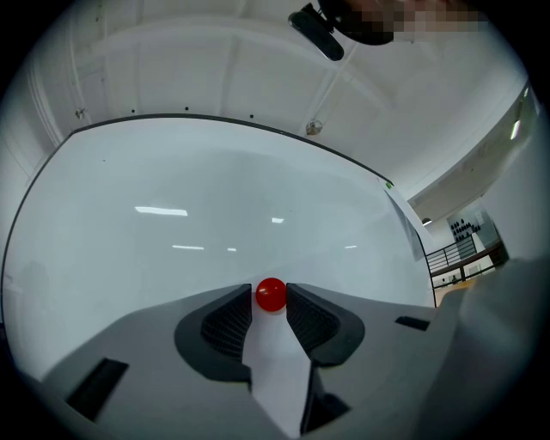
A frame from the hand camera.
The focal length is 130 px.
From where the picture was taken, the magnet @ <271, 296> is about 11.1 centimetres away.
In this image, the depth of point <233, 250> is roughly 11.9 centimetres.
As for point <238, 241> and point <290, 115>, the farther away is point <290, 115>.
